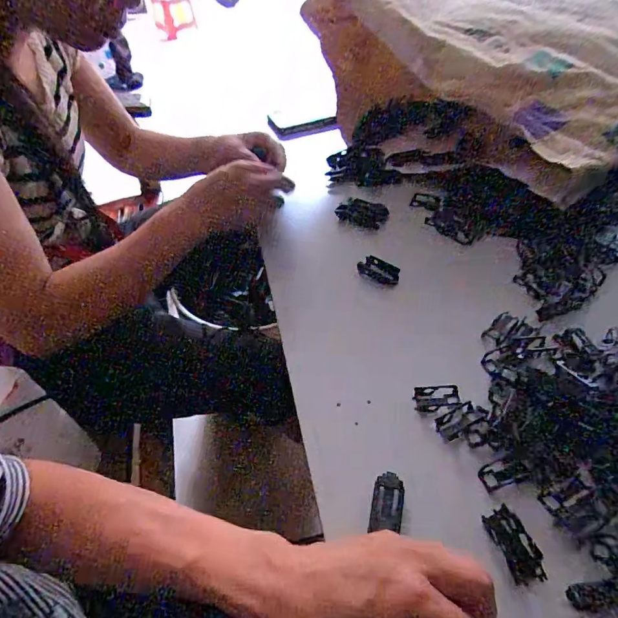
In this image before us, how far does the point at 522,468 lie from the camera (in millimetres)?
320

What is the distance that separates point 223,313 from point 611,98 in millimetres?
599

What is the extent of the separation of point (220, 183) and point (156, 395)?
0.319 metres

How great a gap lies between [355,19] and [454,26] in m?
0.155

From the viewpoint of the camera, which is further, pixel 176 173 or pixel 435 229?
pixel 176 173

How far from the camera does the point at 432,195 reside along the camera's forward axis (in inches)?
22.52

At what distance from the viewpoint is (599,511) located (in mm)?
294

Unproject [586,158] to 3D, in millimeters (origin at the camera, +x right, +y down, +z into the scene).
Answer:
(325, -176, 487)

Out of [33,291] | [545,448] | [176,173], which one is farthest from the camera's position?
[176,173]

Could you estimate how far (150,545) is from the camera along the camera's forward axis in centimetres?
25.9

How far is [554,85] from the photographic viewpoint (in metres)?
0.560

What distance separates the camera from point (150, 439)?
618 mm

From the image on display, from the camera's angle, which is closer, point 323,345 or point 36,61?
point 36,61

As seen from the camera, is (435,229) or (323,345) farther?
(323,345)

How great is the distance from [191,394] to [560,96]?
648mm

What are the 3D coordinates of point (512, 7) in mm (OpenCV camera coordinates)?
(330, -489, 675)

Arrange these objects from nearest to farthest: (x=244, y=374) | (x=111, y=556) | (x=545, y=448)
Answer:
(x=111, y=556) < (x=545, y=448) < (x=244, y=374)

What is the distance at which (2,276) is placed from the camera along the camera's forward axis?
1.429 ft

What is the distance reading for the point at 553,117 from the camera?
528 millimetres

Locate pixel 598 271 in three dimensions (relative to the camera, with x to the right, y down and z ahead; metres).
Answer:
(0.327, -0.042, 0.469)

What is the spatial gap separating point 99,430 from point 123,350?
133mm

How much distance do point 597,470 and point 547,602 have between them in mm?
104

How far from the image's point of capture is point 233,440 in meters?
0.634
